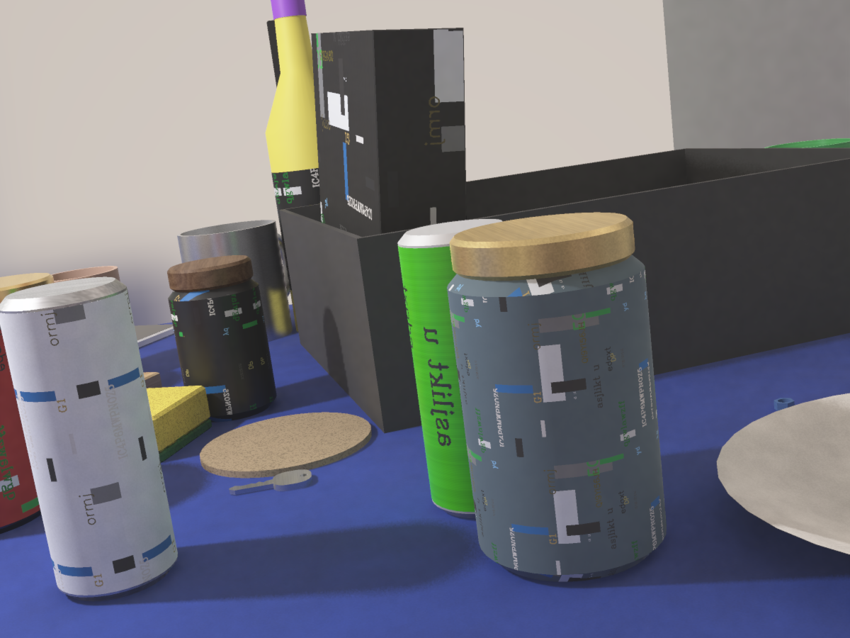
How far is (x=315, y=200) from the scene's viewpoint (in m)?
0.901

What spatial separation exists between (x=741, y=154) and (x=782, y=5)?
4229 millimetres

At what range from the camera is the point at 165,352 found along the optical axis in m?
0.932

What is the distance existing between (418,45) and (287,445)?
264mm

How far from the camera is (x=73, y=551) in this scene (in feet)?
1.397

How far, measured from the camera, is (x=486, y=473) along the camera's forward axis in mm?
400

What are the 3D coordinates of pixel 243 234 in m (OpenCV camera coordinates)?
(-0.162, -0.075, 0.896)

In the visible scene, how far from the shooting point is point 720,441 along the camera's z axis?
526 millimetres

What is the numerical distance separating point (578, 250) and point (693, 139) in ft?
18.142

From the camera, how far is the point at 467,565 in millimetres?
422

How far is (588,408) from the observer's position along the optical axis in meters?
0.376

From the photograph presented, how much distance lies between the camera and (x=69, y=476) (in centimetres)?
41.8

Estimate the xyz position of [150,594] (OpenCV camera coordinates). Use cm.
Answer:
(-11.9, 11.9, 43.4)

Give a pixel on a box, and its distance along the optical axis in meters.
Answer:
(390, 128), 0.646 meters

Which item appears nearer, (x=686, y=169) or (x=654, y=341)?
(x=654, y=341)

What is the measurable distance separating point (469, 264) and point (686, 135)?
18.310 feet

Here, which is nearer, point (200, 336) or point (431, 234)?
point (431, 234)

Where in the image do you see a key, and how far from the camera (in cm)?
[278, 483], 53.9 cm
